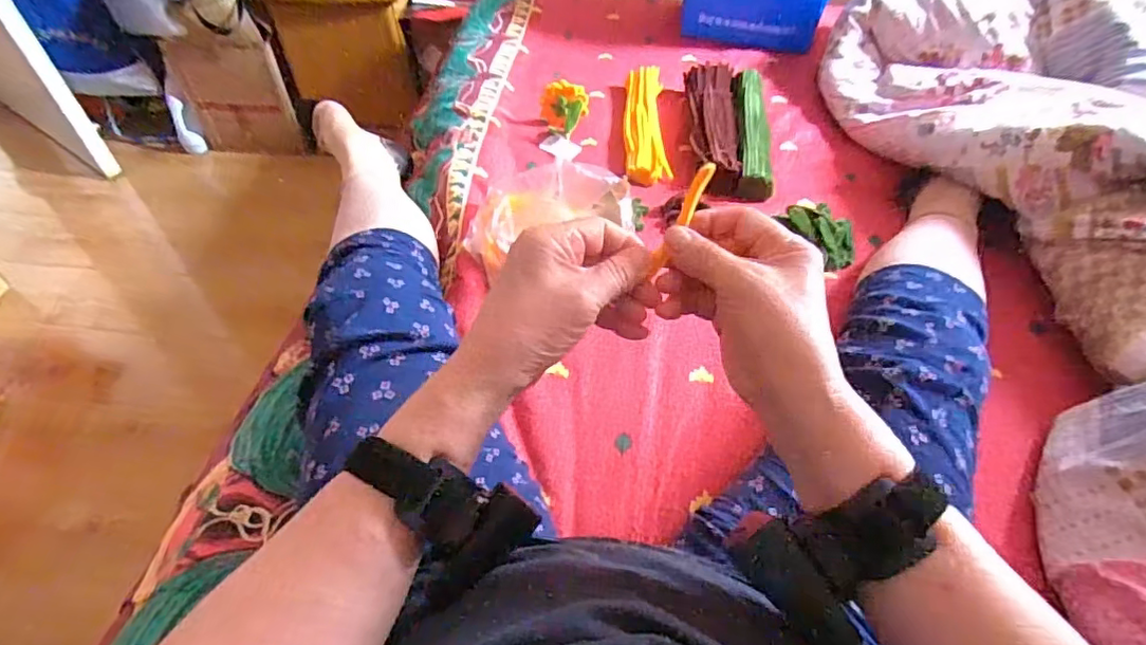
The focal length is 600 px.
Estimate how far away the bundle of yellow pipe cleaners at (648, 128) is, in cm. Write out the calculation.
Edges: (636, 68), (651, 185)
Actual size ≈ 18.5 cm
Size in pixels = sqrt((651 - 636)^2 + (185 - 68)^2) = 118 px
Depth = focal length * actual size / size in pixels = 600 * 18.5 / 118 = 94.1 cm
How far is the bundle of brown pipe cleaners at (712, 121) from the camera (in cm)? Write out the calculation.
Edges: (707, 63), (720, 196)
Actual size ≈ 20.7 cm
Size in pixels = sqrt((720 - 707)^2 + (196 - 63)^2) = 134 px
Depth = focal length * actual size / size in pixels = 600 * 20.7 / 134 = 92.7 cm
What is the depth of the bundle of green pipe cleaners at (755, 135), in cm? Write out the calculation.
Edges: (751, 69), (754, 202)
Actual size ≈ 20.4 cm
Size in pixels = sqrt((754 - 751)^2 + (202 - 69)^2) = 133 px
Depth = focal length * actual size / size in pixels = 600 * 20.4 / 133 = 92.0 cm
